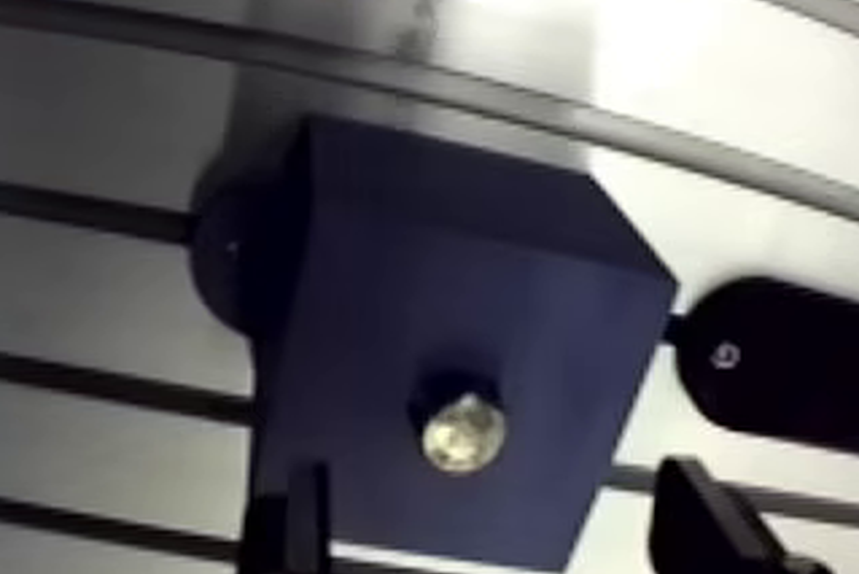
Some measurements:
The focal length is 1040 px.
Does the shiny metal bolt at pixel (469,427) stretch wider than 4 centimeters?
no
